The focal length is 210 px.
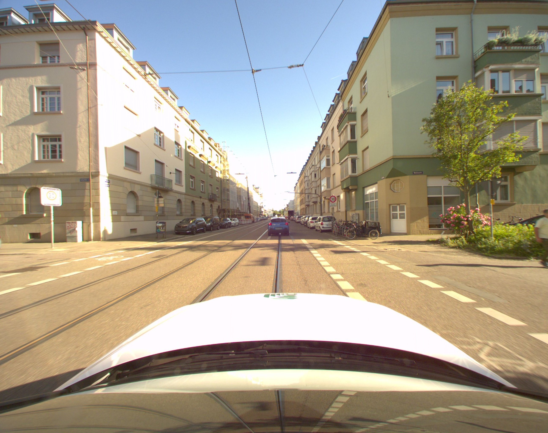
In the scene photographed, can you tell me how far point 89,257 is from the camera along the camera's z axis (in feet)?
28.2

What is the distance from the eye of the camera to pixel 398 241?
1099 cm

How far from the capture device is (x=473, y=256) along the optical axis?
732 cm

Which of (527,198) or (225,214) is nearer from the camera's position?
(527,198)

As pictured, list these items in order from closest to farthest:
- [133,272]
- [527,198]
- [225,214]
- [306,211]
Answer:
1. [133,272]
2. [527,198]
3. [225,214]
4. [306,211]

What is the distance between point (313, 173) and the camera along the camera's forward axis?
1671 inches

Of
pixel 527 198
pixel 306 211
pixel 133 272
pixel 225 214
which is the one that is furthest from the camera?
pixel 306 211

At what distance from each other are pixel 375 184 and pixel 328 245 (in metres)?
9.52

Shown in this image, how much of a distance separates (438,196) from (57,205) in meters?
27.6

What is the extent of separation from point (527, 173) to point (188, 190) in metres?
31.8

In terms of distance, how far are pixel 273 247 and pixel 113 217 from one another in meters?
13.1

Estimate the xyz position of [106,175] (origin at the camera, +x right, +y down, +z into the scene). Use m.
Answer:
(-12.15, -2.77, 14.51)

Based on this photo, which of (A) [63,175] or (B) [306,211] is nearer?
(A) [63,175]

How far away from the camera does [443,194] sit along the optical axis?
45.4 feet

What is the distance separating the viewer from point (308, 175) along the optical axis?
54.1 m

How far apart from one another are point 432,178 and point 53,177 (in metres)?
25.9

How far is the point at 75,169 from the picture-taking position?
14.1 m

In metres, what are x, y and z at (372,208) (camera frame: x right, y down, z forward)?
(9.00, -0.63, 19.50)

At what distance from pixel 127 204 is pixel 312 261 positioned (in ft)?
56.4

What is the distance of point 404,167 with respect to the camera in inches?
539

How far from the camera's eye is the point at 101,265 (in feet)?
22.9

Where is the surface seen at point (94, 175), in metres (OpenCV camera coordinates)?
(-12.50, -2.69, 13.98)
